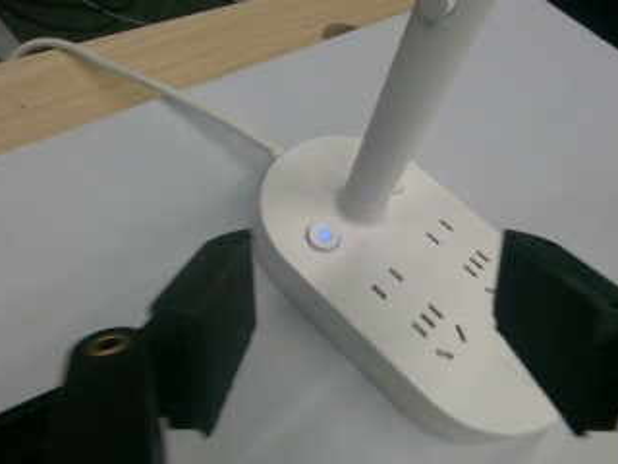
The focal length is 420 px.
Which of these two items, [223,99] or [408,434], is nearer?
[408,434]

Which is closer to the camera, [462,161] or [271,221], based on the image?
[271,221]

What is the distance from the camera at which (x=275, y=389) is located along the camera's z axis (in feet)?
0.613

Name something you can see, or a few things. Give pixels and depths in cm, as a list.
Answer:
- round button (321,236): 19.5 cm
- wooden strip (120,74): 28.6 cm
- upright stem (406,107): 14.5 cm

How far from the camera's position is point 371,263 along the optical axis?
0.634 feet

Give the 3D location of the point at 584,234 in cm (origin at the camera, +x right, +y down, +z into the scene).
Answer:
(18.7, 0.2, 27.1)

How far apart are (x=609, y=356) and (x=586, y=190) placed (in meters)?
0.280

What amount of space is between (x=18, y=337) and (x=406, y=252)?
0.173 metres

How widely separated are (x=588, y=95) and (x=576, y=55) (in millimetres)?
63

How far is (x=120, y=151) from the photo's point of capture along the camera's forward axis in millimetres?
242

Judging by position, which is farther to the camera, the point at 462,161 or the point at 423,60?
the point at 462,161

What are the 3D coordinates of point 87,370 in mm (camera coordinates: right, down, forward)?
(-31, 20, 61)

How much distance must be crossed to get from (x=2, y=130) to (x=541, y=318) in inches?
11.98

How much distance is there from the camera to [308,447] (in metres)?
0.177

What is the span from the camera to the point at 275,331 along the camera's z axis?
0.201 m

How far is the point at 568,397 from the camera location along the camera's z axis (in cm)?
7.3

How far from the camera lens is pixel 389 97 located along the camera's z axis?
148 mm

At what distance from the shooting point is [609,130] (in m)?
0.339
